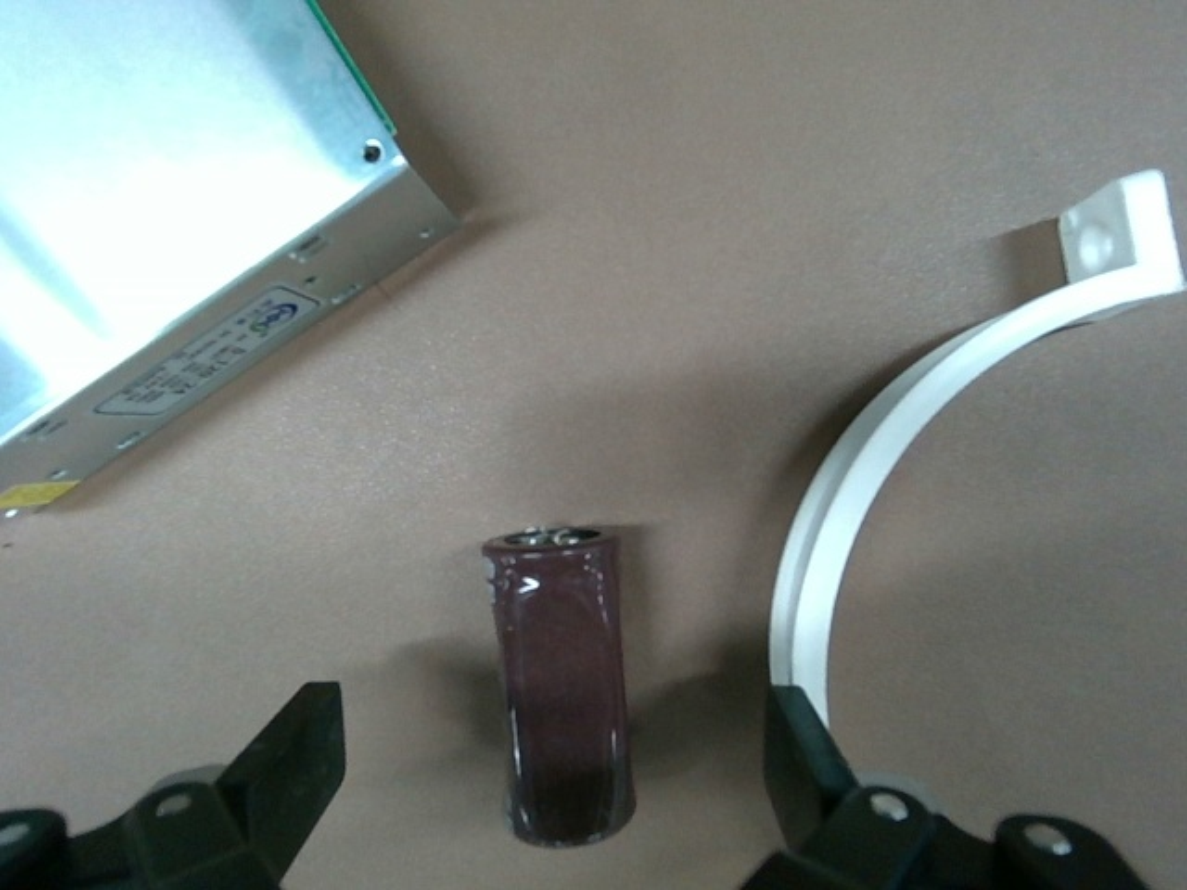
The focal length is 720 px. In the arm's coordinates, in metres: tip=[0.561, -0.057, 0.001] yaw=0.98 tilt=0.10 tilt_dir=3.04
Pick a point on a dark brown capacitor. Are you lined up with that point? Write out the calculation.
Dark brown capacitor: at (561, 696)
Where the gripper would land: (554, 724)
Gap right in the image ~ 0.003 m
Gap up in the image ~ 0.013 m
Image right, in the arm's axes = (cos(yaw), sin(yaw)) = (cos(0.98), sin(0.98)) = (0.557, 0.830)
Image up, in the arm's axes = (-sin(yaw), cos(yaw)) = (-0.830, 0.557)
Move = gap right * image right + gap up * image up = 0.003 * (0.557, 0.830) + 0.013 * (-0.830, 0.557) = (-0.009, 0.010) m
Target = tip + move = (0.561, -0.057) + (-0.009, 0.010) = (0.552, -0.047) m
Distance to move = sqrt((-0.009)**2 + 0.010**2) = 0.013 m
Lined up (within 0.02 m)? 0.013 < 0.02, so yes
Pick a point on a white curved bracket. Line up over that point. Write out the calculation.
White curved bracket: at (857, 468)
Where the gripper would land: (554, 724)
Gap right in the image ~ 0.063 m
Gap up in the image ~ 0.059 m
Image right, in the arm's axes = (cos(yaw), sin(yaw)) = (cos(0.98), sin(0.98)) = (0.557, 0.830)
Image up, in the arm's axes = (-sin(yaw), cos(yaw)) = (-0.830, 0.557)
Move = gap right * image right + gap up * image up = 0.063 * (0.557, 0.830) + 0.059 * (-0.830, 0.557) = (-0.014, 0.085) m
Target = tip + move = (0.561, -0.057) + (-0.014, 0.085) = (0.547, 0.028) m
Distance to move = sqrt((-0.014)**2 + 0.085**2) = 0.086 m
Lined up before the move (within 0.02 m)? 0.086 >= 0.02, so no
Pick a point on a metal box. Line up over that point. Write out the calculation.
Metal box: at (169, 243)
Where the gripper would land: (554, 724)
Gap right in the image ~ -0.068 m
Gap up in the image ~ 0.103 m
Image right, in the arm's axes = (cos(yaw), sin(yaw)) = (cos(0.98), sin(0.98)) = (0.557, 0.830)
Image up, in the arm's axes = (-sin(yaw), cos(yaw)) = (-0.830, 0.557)
Move = gap right * image right + gap up * image up = -0.068 * (0.557, 0.830) + 0.103 * (-0.830, 0.557) = (-0.123, 0.001) m
Target = tip + move = (0.561, -0.057) + (-0.123, 0.001) = (0.438, -0.056) m
Distance to move = sqrt((-0.123)**2 + 0.001**2) = 0.123 m
Lined up before the move (within 0.02 m)? 0.123 >= 0.02, so no
